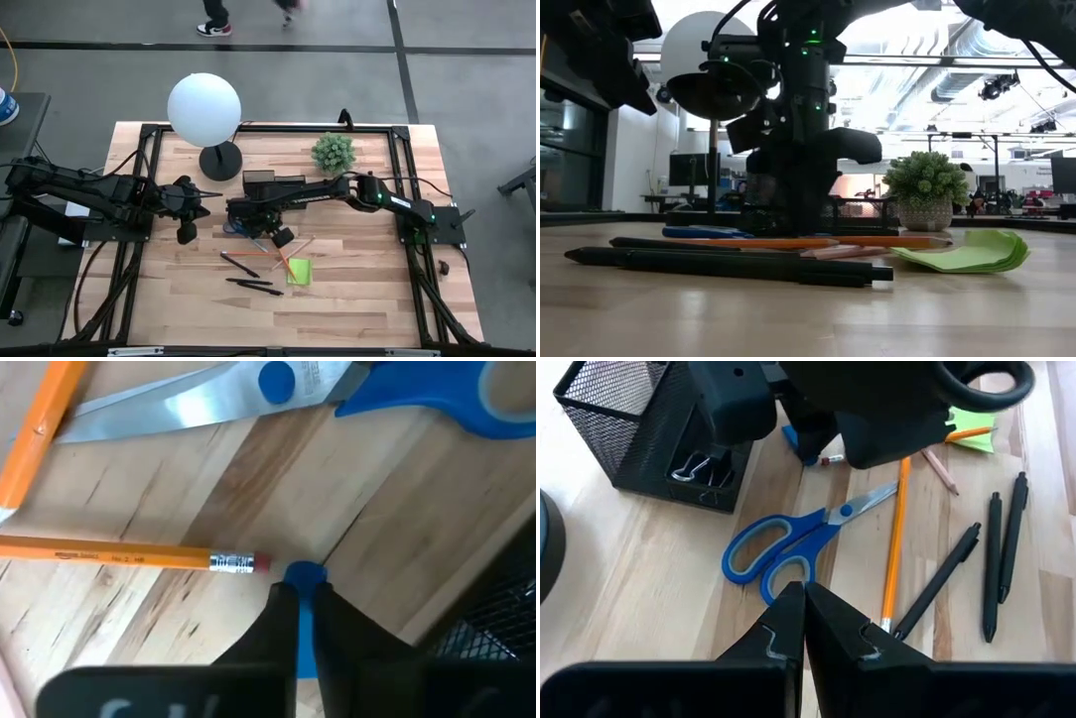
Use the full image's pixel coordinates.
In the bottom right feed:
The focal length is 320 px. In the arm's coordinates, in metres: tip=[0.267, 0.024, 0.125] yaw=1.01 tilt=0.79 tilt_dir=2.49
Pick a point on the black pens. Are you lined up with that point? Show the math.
Black pens: at (991, 559)
Where the gripper would land, going straight down: (777, 648)
Error right in the image ~ 0.183 m
Error up in the image ~ 0.074 m
Image right, in the arm's axes = (cos(yaw), sin(yaw)) = (cos(1.01), sin(1.01)) = (0.532, 0.847)
Image up, in the arm's axes = (-sin(yaw), cos(yaw)) = (-0.847, 0.532)
Move = error right * image right + error up * image up = 0.183 * (0.532, 0.847) + 0.074 * (-0.847, 0.532) = (0.035, 0.194) m
New position = tip + move = (0.267, 0.024) + (0.035, 0.194) = (0.302, 0.218) m
Distance to move = sqrt(0.035**2 + 0.194**2) = 0.197 m
Lined up (within 0.02 m)? 0.197 >= 0.02, so no
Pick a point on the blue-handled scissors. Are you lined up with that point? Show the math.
Blue-handled scissors: at (816, 540)
Where the gripper would land, going straight down: (777, 648)
Error right in the image ~ 0.031 m
Error up in the image ~ 0.084 m
Image right, in the arm's axes = (cos(yaw), sin(yaw)) = (cos(1.01), sin(1.01)) = (0.532, 0.847)
Image up, in the arm's axes = (-sin(yaw), cos(yaw)) = (-0.847, 0.532)
Move = error right * image right + error up * image up = 0.031 * (0.532, 0.847) + 0.084 * (-0.847, 0.532) = (-0.055, 0.071) m
New position = tip + move = (0.267, 0.024) + (-0.055, 0.071) = (0.212, 0.095) m
Distance to move = sqrt((-0.055)**2 + 0.071**2) = 0.090 m
Lined up (within 0.02 m)? 0.090 >= 0.02, so no
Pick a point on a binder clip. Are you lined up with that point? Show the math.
Binder clip: at (694, 465)
Where the gripper would land, going straight down: (777, 648)
Error right in the image ~ -0.072 m
Error up in the image ~ 0.140 m
Image right, in the arm's axes = (cos(yaw), sin(yaw)) = (cos(1.01), sin(1.01)) = (0.532, 0.847)
Image up, in the arm's axes = (-sin(yaw), cos(yaw)) = (-0.847, 0.532)
Move = error right * image right + error up * image up = -0.072 * (0.532, 0.847) + 0.140 * (-0.847, 0.532) = (-0.157, 0.013) m
New position = tip + move = (0.267, 0.024) + (-0.157, 0.013) = (0.110, 0.037) m
Distance to move = sqrt((-0.157)**2 + 0.013**2) = 0.158 m
Lined up (within 0.02 m)? 0.158 >= 0.02, so no
